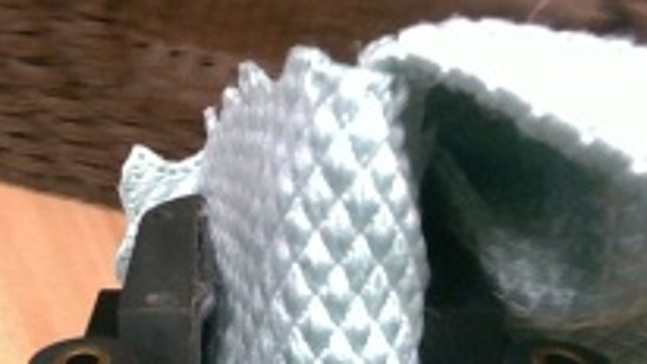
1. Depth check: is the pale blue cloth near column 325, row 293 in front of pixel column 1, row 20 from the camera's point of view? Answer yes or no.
yes
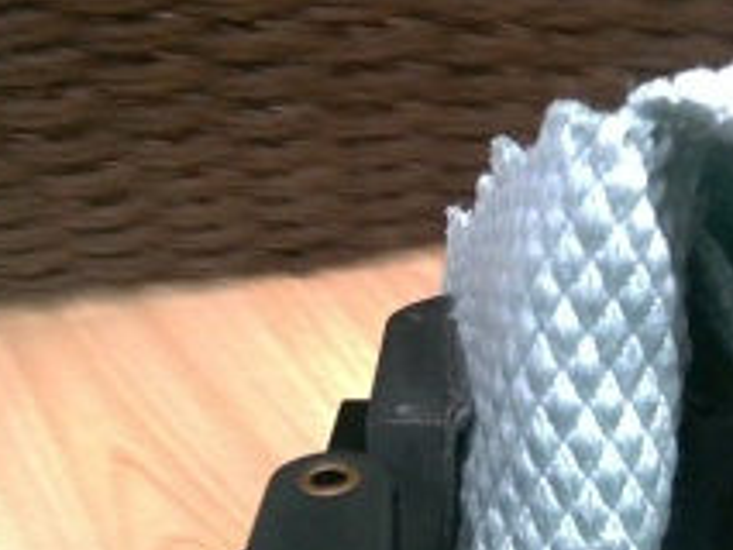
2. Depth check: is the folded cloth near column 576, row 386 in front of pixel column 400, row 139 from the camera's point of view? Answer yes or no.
yes
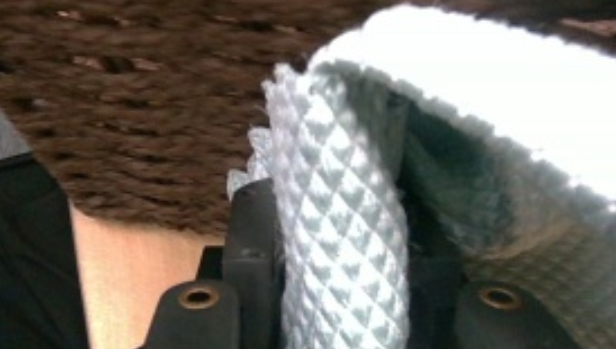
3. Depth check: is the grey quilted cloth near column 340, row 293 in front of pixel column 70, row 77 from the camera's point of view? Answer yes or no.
yes
